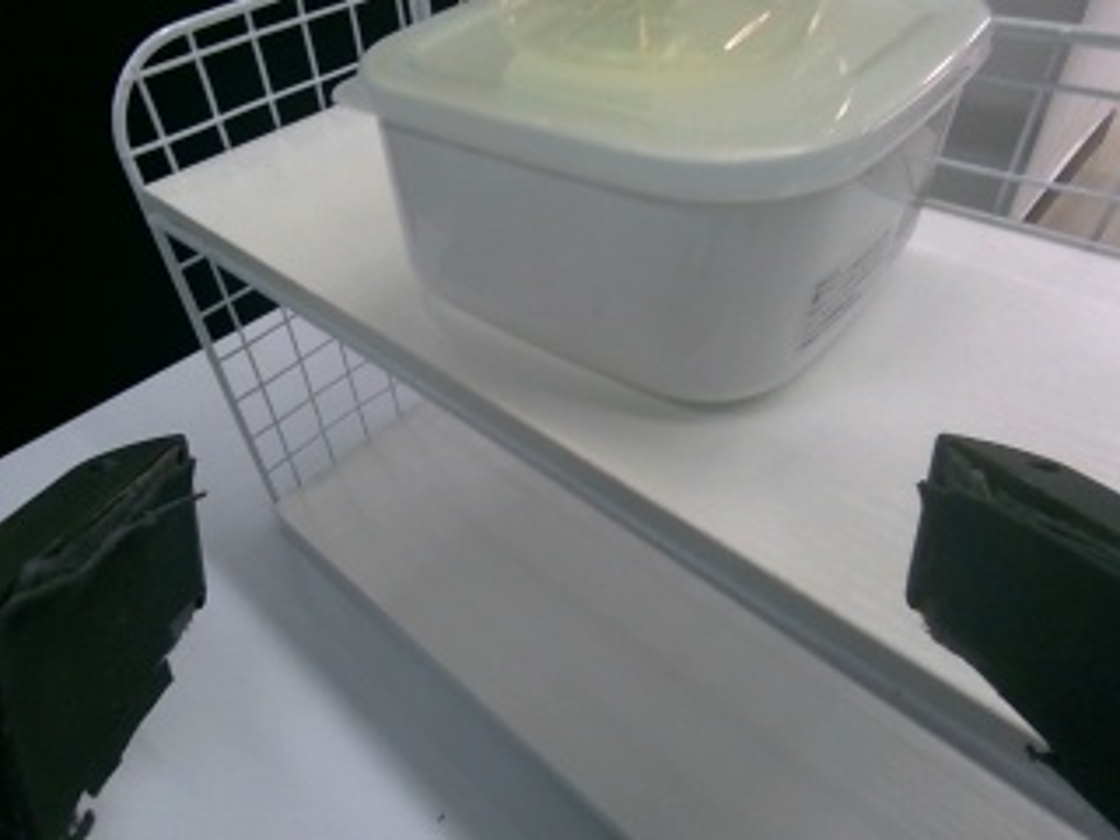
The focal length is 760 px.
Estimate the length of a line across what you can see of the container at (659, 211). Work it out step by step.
Physical size ≈ 12.3 cm
Edge pixels: (397, 201), (918, 201)
Size in the image = 918 - 397 = 521 px
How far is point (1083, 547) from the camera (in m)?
0.07
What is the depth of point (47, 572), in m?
0.06
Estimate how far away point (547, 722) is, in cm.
31.4
